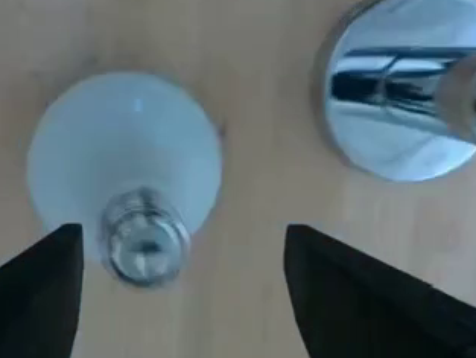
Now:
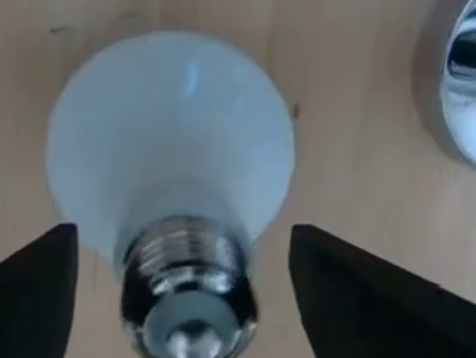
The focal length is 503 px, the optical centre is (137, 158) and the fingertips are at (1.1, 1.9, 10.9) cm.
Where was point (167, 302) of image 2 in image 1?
[129, 237]
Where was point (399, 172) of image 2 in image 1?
[306, 177]
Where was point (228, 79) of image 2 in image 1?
[167, 105]
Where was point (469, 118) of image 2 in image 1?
[351, 131]
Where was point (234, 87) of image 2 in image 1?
[172, 111]
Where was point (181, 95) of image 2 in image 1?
[130, 115]
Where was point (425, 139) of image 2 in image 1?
[323, 150]
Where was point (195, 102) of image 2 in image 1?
[140, 120]
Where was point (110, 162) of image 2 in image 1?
[78, 168]
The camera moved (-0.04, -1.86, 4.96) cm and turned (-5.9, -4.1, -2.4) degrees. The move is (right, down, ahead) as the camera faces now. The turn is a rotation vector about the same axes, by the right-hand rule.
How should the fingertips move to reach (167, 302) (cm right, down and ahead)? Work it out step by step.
In image 1: (129, 237)
Lens distortion: small
Without the rotation = (129, 237) rotated by (5.9, 4.1, 2.4) degrees = (163, 185)
Parallax in y = 185 - 302 = -117 px
Pixels from centre = 185 - 158 = 27 px
Depth = (focal length × move down - pixels from centre × move ahead) / parallax = (503 × (-1.86) - 27 × 4.96) / (-117) = (-935.58 - 133.92) / (-117) = -1069.5 / (-117) = 9.1 cm
Right of the camera = (x - centre x) × depth / focal length = (167 - 137) × 9.1 / 503 = 0.5 cm
Down from the camera = (y - centre y) × depth / focal length = (302 - 158) × 9.1 / 503 = 2.6 cm
Offset = (right, down, depth) - fingertips = (0.5, 2.6, 9.1) - (1.1, 1.9, 10.9) = (-0.6, 0.7, -1.8) cm
Would closing now pinch that exact spot? yes
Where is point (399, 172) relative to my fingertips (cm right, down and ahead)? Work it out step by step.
In image 1: (306, 177)
Lens distortion: small
Without the rotation = (306, 177) rotated by (5.9, 4.1, 2.4) degrees = (347, 133)
Parallax in x = 347 - 399 = -52 px
Pixels from centre = 347 - 137 = 210 px
Depth = (focal length × move right - pixels from centre × move ahead) / parallax = (503 × (-0.04) - 210 × 4.96) / (-52) = (-20.12 - 1041.6) / (-52) = -1061.72 / (-52) = 20.4 cm
Right of the camera = (x - centre x) × depth / focal length = (399 - 137) × 20.4 / 503 = 10.6 cm
Down from the camera = (y - centre y) × depth / focal length = (172 - 158) × 20.4 / 503 = 0.6 cm
Offset = (right, down, depth) - fingertips = (10.6, 0.6, 20.4) - (1.1, 1.9, 10.9) = (9.5, -1.3, 9.5) cm
Would closing now pinch that exact spot? no
